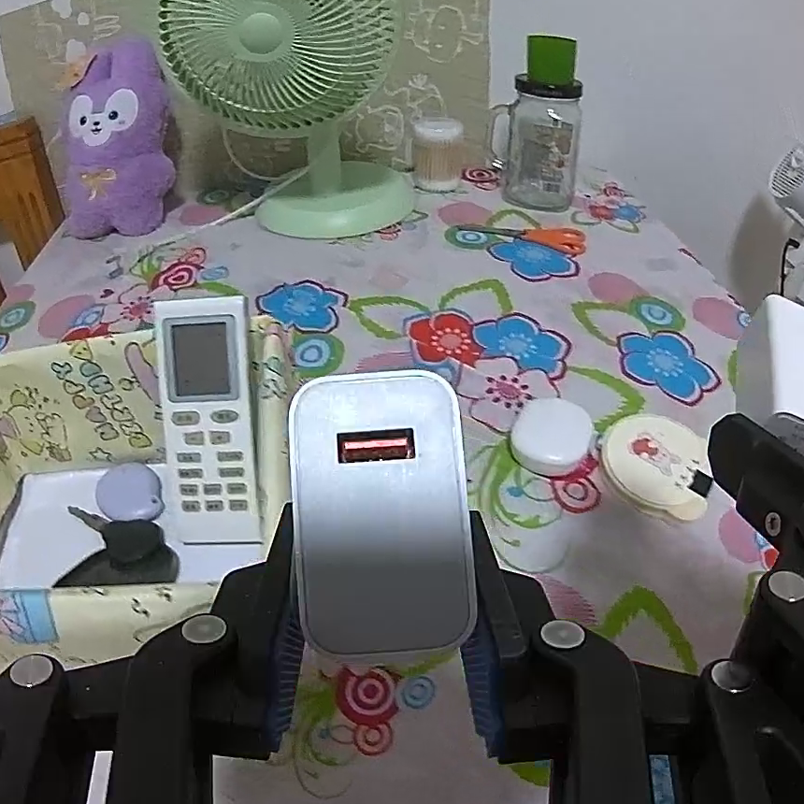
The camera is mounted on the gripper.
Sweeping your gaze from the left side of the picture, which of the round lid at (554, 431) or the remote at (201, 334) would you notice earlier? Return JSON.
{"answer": "the remote"}

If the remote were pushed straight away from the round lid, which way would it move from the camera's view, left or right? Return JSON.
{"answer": "left"}

